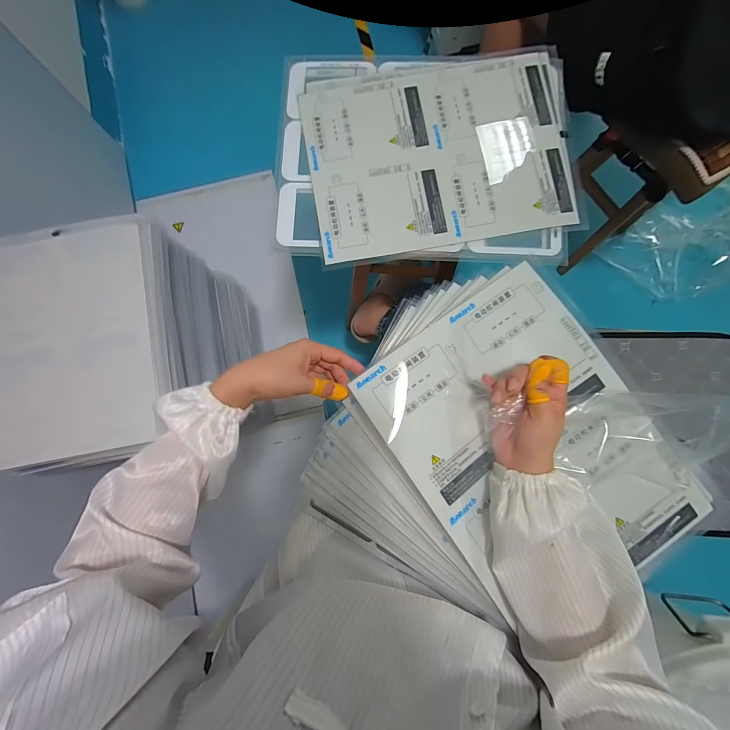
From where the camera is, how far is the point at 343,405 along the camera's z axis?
1.369 feet

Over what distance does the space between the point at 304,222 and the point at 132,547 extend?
16.88 inches

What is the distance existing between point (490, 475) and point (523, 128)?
1.604 feet

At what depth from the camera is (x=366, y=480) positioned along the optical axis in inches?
16.02

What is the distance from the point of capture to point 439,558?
0.378 m

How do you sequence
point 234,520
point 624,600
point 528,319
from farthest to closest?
point 234,520, point 528,319, point 624,600

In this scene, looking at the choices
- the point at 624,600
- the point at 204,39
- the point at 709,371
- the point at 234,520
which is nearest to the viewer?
the point at 624,600

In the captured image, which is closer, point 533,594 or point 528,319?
point 533,594

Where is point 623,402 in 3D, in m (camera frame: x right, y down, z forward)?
(0.299, 0.043, 0.373)

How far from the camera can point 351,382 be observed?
37.7 cm

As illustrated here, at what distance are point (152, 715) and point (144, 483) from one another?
0.167 m

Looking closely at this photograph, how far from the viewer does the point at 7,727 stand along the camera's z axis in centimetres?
17.1

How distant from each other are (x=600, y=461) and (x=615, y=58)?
676 millimetres

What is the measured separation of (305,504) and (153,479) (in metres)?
0.181

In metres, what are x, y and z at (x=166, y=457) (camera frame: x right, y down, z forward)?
(-0.193, 0.090, 0.312)

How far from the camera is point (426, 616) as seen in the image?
0.998 feet

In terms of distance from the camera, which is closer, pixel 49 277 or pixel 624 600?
pixel 624 600

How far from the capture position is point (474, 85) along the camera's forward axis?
0.482 meters

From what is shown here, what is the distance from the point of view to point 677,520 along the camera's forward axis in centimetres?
37.6

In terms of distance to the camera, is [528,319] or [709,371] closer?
[528,319]

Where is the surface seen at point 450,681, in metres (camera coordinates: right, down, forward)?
(0.072, 0.266, 0.271)

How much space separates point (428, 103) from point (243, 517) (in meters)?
1.146

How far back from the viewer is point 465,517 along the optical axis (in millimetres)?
362
